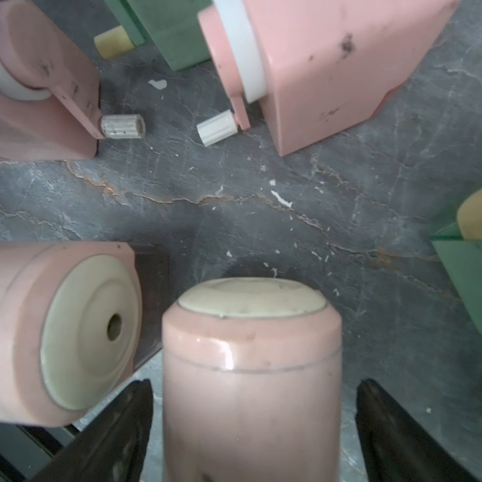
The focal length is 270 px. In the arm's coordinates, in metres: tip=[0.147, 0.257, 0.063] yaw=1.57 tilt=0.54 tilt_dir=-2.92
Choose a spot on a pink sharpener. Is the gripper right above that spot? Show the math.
Pink sharpener: at (251, 346)
Spot straight below the gripper: (254, 393)
Error right in the picture ≈ 0.004 m
Error up in the picture ≈ 0.026 m
Picture right, in the arm's axes = (cos(yaw), sin(yaw)) = (cos(1.57), sin(1.57)) = (0.001, 1.000)
Picture up, in the arm's axes = (-sin(yaw), cos(yaw)) = (-1.000, 0.001)
Move = error right × picture right + error up × picture up = 0.004 × (0.001, 1.000) + 0.026 × (-1.000, 0.001) = (-0.026, 0.004) m
Target = tip + move = (0.147, 0.257) + (-0.026, 0.004) = (0.121, 0.261) m
Length of the move = √((-0.026)² + 0.004²) = 0.026 m
Lined up (within 0.02 m)? 0.026 ≥ 0.02, so no
